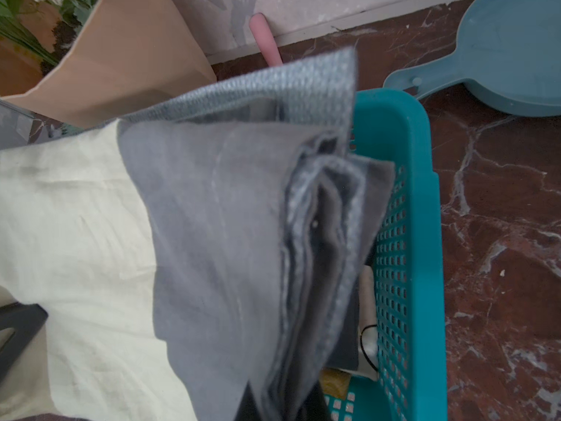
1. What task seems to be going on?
Cloth is being moved into or out of a basket.
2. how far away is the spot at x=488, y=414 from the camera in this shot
Estimated at 209 millimetres.
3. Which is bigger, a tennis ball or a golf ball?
A tennis ball
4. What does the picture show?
A gripper holds a folded grey and cream cloth above a teal plastic basket on a dark reddish-brown marbled surface, with a light blue item with a handle nearby.
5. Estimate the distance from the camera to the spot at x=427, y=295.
Roughly 148 millimetres from the viewpoint.
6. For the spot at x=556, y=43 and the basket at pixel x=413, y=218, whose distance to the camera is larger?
I'd go with the spot at x=556, y=43.
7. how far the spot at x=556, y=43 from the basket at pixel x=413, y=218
Around 238 millimetres.
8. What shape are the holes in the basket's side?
Small and roundish
